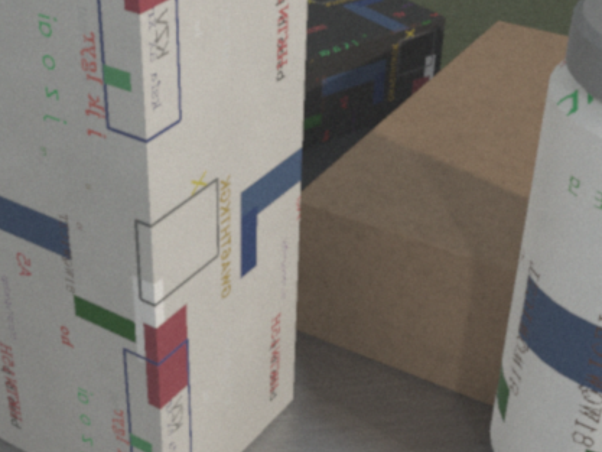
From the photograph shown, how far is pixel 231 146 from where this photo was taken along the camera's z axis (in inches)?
10.90

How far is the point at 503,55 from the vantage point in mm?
459

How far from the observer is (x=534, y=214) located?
291 millimetres

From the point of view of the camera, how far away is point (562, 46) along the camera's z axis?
46.8 cm

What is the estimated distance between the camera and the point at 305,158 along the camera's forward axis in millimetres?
492

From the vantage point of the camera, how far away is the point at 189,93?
25.4cm

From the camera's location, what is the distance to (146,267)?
26.5 cm

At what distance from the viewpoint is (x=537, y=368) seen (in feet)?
0.987

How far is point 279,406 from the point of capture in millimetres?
352
